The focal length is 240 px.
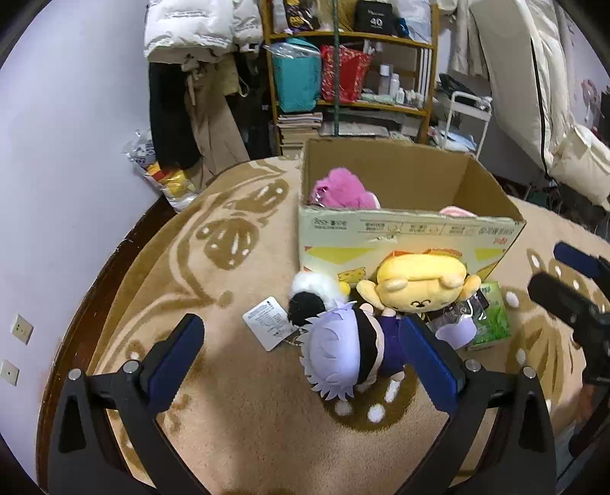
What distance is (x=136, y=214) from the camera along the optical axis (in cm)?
92.3

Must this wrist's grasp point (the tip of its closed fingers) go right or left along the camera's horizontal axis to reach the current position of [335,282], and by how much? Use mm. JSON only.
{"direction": "right", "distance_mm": 32}

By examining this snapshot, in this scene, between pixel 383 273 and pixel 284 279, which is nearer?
pixel 383 273

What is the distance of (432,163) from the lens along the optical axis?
273 mm

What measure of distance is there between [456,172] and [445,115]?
0.738 metres

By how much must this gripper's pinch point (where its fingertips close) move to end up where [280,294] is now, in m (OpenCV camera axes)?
(-0.024, 0.017, 0.126)

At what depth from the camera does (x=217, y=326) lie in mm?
234

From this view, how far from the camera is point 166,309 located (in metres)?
0.252

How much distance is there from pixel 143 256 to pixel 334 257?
0.367 meters

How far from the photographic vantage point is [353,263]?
0.718 feet

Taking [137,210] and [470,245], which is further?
[137,210]

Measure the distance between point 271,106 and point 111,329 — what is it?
0.982m

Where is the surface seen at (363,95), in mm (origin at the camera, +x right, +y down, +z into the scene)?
(273, -678, 851)

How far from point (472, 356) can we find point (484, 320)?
0.144 ft

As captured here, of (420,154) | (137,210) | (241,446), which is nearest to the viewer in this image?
(241,446)

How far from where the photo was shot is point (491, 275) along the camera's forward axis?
253 mm

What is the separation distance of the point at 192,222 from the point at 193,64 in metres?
0.684

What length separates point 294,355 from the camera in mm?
210

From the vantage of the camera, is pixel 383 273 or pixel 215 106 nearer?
pixel 383 273

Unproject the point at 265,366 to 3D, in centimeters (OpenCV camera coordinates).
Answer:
(-3.5, 11.3, 20.3)

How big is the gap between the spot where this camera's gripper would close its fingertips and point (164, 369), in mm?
82

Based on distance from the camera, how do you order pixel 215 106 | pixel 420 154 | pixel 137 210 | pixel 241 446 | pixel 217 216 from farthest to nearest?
pixel 137 210 > pixel 215 106 > pixel 217 216 > pixel 420 154 > pixel 241 446

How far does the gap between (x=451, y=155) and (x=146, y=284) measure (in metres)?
0.481

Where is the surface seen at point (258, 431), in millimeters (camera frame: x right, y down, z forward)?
(-39, 163, 160)

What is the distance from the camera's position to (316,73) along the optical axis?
73.9cm

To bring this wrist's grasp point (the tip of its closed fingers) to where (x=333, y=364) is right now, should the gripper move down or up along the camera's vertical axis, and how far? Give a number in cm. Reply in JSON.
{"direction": "down", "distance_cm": 5.3}

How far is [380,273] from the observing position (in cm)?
20.3
